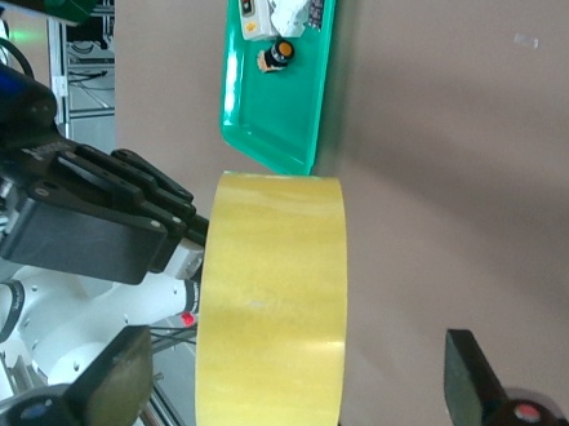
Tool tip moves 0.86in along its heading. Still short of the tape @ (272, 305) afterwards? No.
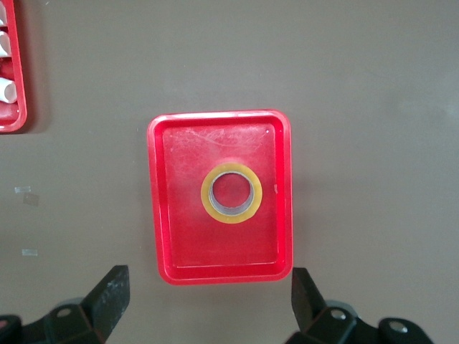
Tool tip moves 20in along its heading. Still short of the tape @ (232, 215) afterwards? No.
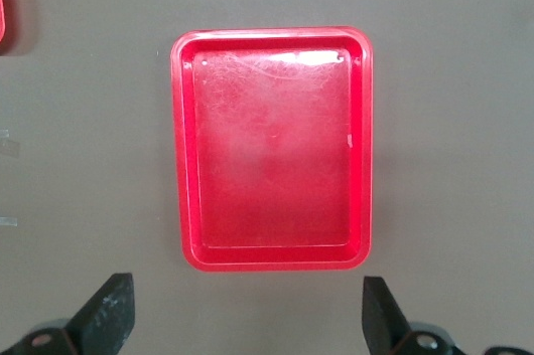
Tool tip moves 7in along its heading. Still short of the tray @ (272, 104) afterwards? Yes.
